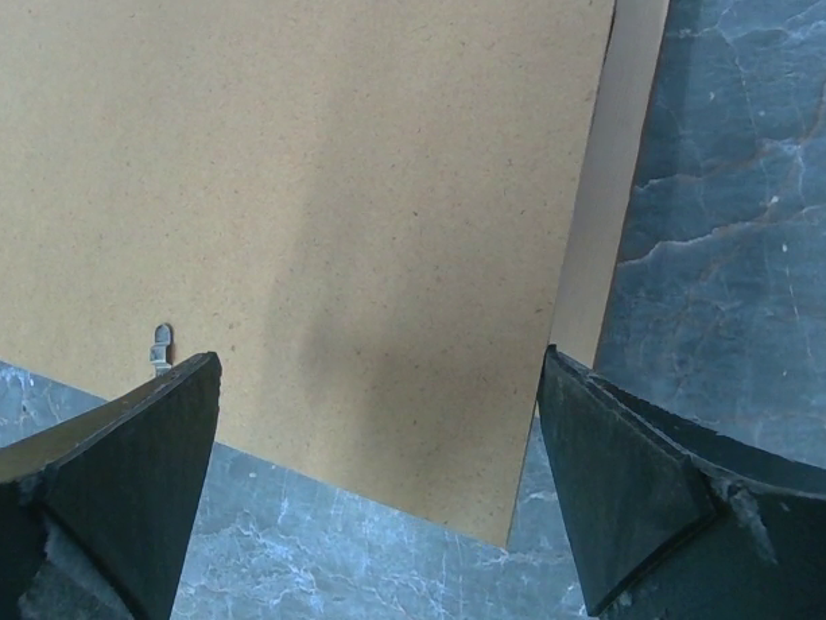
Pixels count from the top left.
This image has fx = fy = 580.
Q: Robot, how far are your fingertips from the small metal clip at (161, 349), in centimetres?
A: 9.2 centimetres
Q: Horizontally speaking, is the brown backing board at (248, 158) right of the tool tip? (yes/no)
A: No
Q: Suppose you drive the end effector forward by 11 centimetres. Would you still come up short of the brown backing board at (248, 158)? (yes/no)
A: No
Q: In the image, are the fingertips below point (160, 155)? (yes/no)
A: Yes
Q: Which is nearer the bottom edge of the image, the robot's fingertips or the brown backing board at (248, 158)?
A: The robot's fingertips
